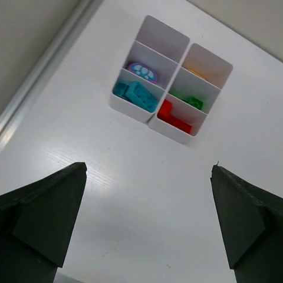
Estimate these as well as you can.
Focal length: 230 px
Question: Can you tell how far the surface at (x=156, y=182) is from the camera?
Answer: approx. 49.4 centimeters

Question: Depth comparison between the surface at (x=9, y=207) and the tray at (x=128, y=108): which is farther?
Answer: the tray at (x=128, y=108)

Question: ok so the surface at (x=55, y=188) and the red lego at (x=172, y=119), which one is further away from the camera in this shot
Answer: the red lego at (x=172, y=119)

Question: Say how far the red lego at (x=172, y=119) is from the tray at (x=128, y=108).
Answer: approx. 10.0 centimeters

Question: Is the surface at (x=53, y=83) nearer to the camera than the surface at (x=200, y=18), or the other way round?
Answer: the surface at (x=53, y=83)

Question: Kindly provide the distance between the surface at (x=53, y=83) and the surface at (x=55, y=188).
Answer: approx. 43.1 centimeters

Question: Any idea how far the surface at (x=156, y=182) is from the surface at (x=200, y=18)?
Answer: approx. 45.1 centimeters

Question: How far does the surface at (x=113, y=179) sit from the surface at (x=9, y=207)?
Answer: approx. 40.2 centimeters

